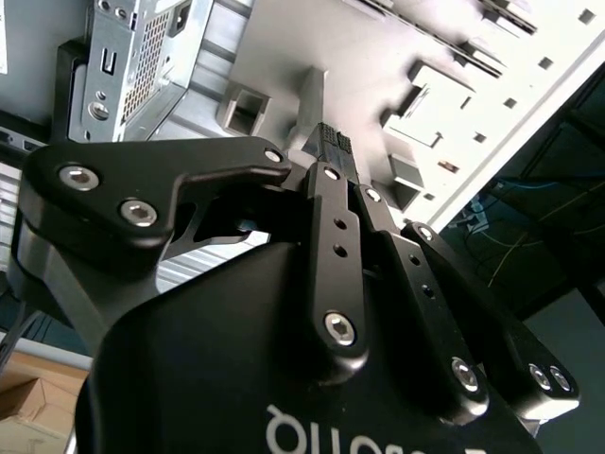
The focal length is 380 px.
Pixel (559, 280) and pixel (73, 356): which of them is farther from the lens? Pixel (559, 280).
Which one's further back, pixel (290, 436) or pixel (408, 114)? Pixel (408, 114).
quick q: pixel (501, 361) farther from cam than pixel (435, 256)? No.
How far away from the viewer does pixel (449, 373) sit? Around 7.3 cm.
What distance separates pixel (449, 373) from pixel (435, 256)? Around 5.5 cm.
